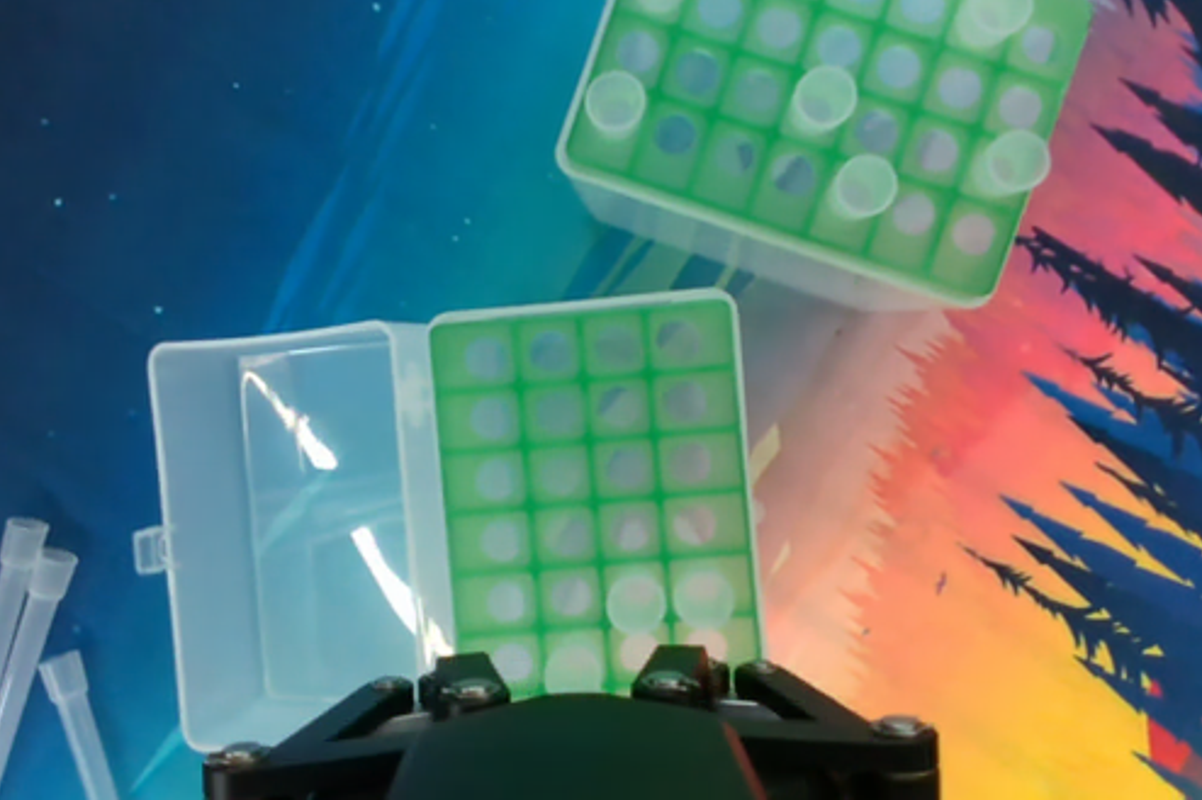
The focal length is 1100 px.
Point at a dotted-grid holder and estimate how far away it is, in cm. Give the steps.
Position in the image: (590, 412)
Edge pixels: (447, 510), (745, 485)
Apparent span = √((745 − 447)² + (510 − 485)²) = 299 px
Physical span ≈ 8.2 cm
Depth = focal length × physical span / apparent span = 1100 × 8.2 / 299 = 30.2 cm
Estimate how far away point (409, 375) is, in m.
0.313
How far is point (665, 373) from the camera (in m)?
0.302
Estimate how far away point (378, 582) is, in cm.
43.6
